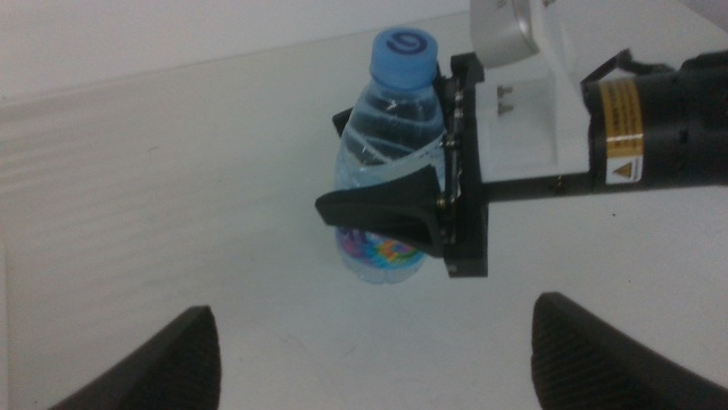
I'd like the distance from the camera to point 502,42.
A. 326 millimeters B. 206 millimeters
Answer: B
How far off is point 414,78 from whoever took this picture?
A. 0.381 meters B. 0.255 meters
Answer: B
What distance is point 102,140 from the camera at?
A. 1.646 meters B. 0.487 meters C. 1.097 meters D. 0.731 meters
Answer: B
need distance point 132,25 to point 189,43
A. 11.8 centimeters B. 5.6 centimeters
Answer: B
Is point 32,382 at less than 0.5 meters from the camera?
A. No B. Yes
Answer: B
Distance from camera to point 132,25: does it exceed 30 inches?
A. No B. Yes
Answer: A
